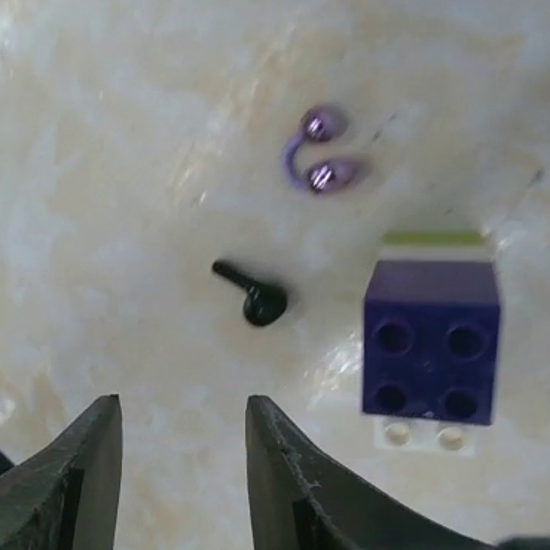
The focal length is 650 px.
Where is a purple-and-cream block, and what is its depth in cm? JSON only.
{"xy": [431, 341], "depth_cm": 15.2}
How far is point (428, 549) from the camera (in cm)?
6.7
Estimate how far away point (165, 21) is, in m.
0.223
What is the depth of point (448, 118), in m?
0.207
